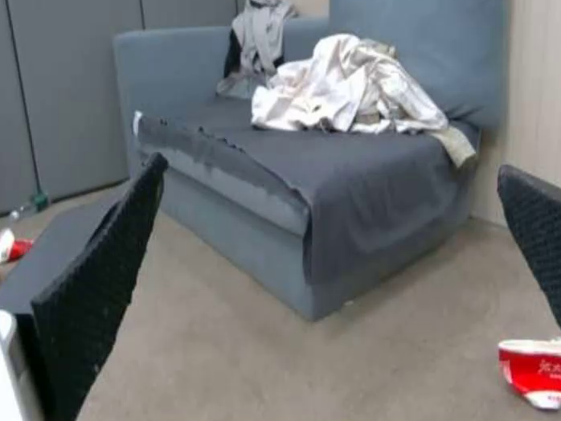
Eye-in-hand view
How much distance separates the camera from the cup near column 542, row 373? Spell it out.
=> Twenty-six inches
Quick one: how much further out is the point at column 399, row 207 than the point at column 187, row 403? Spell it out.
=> Eight inches
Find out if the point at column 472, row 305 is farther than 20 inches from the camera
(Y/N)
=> Y
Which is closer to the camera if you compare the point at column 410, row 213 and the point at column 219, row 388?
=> The point at column 219, row 388
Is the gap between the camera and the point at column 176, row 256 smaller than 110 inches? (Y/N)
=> Y
